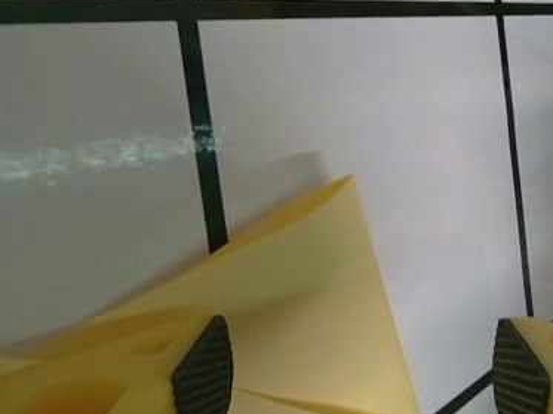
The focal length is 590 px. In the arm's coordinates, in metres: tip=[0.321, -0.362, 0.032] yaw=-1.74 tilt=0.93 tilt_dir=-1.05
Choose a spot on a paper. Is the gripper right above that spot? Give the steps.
Paper: at (304, 306)
Where the gripper would land: (276, 319)
Gap right in the image ≈ 0.007 m
Gap up in the image ≈ 0.001 m
Image right, in the arm's axes = (cos(yaw), sin(yaw)) = (cos(-1.74), sin(-1.74)) = (-0.168, -0.986)
Image up, in the arm's axes = (-sin(yaw), cos(yaw)) = (0.986, -0.168)
Move = gap right × image right + gap up × image up = 0.007 × (-0.168, -0.986) + 0.001 × (0.986, -0.168) = (0.000, -0.007) m
Goal = tip + move = (0.321, -0.362) + (0.000, -0.007) = (0.321, -0.369) m
Distance to move = √(0.000² + (-0.007)²) = 0.007 m
Lined up (within 0.02 m)? 0.007 < 0.02, so yes
